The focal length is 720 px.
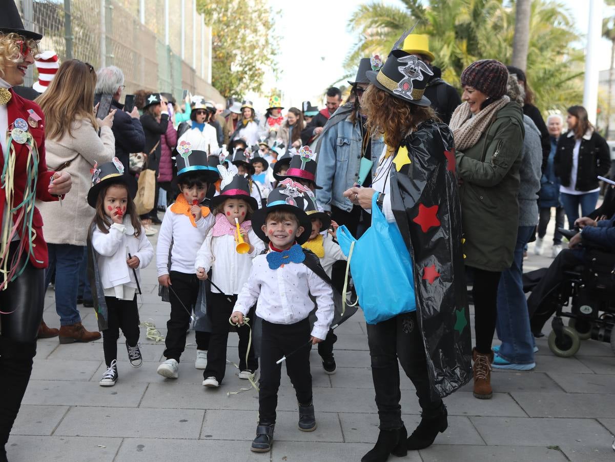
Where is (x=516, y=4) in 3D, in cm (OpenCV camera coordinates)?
(464, -500, 1591)

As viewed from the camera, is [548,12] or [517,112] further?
[548,12]

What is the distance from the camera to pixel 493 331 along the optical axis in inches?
190

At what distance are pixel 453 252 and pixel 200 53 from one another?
31095mm

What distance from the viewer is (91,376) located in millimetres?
5089

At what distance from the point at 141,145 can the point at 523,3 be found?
11305 millimetres

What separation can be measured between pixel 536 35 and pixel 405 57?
2054 cm

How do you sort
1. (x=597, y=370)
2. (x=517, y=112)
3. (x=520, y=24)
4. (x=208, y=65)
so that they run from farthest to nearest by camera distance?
(x=208, y=65), (x=520, y=24), (x=597, y=370), (x=517, y=112)

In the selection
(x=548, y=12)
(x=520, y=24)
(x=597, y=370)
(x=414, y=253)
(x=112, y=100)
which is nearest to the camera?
(x=414, y=253)

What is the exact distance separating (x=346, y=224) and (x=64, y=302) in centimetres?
233

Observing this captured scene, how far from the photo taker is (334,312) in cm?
432

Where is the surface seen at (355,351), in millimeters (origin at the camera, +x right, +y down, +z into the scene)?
(396, 998, 5958)

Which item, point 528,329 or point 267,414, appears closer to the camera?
point 267,414

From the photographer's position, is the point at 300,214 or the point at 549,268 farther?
the point at 549,268

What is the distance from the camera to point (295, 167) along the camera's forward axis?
5710mm

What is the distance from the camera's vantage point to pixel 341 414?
453cm

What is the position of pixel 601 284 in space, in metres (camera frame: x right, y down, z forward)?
(2.37, 0.43, 5.78)

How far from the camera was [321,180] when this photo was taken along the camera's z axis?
5878 mm

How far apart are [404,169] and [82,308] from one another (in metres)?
4.45

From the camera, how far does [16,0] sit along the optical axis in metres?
7.24

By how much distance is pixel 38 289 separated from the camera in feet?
11.9

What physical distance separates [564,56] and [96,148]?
21561 millimetres

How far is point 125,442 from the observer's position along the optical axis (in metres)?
3.97
